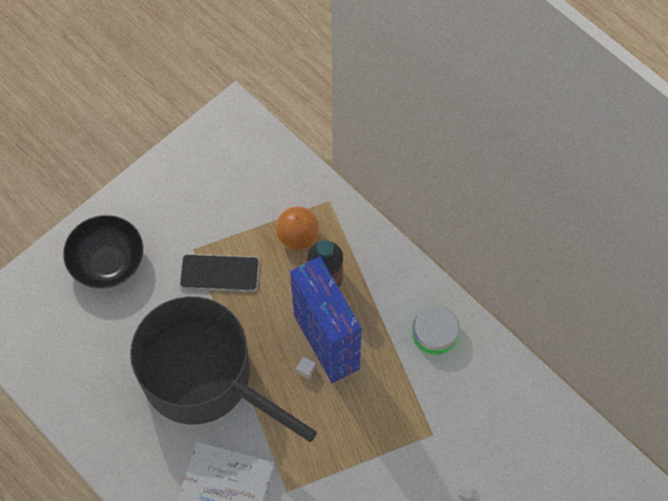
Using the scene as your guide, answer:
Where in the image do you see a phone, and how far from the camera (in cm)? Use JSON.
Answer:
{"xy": [220, 273], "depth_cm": 235.3}

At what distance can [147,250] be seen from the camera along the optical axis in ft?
7.818

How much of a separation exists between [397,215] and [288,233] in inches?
34.48

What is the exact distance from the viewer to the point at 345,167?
3218 millimetres

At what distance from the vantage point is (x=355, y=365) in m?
2.249

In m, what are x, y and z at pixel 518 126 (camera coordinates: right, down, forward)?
(0.343, -0.230, 2.372)

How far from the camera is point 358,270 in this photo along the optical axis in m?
2.364

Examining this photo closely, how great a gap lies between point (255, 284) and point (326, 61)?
1.211m

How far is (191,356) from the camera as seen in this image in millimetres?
2292

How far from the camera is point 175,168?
8.053ft

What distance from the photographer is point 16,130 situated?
3324 millimetres

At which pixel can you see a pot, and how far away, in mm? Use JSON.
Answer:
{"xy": [198, 364], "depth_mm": 2285}

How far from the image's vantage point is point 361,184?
321.1 centimetres

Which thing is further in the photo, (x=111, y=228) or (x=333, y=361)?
(x=111, y=228)

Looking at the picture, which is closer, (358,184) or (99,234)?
(99,234)

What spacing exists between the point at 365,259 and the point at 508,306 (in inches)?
28.92

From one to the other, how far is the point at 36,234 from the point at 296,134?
70.9 cm

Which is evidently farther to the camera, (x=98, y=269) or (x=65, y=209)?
(x=65, y=209)

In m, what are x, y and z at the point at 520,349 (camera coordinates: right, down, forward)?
(0.336, 0.178, 2.301)
